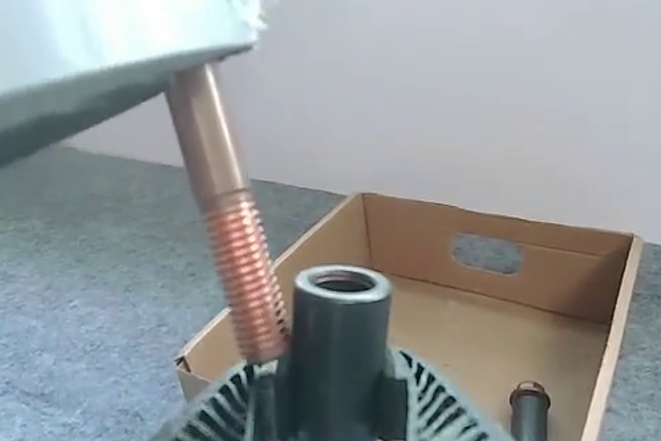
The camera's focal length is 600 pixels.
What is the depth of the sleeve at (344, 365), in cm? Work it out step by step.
Real span: about 2.3 cm
Edge pixels: (278, 365), (393, 365)
Span in the image = 393 - 278 = 115 px
Distance = focal length * real span / span in the image = 600 * 2.3 / 115 = 12.0 cm
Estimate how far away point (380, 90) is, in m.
0.487
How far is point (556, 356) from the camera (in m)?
0.351
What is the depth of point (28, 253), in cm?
53.1
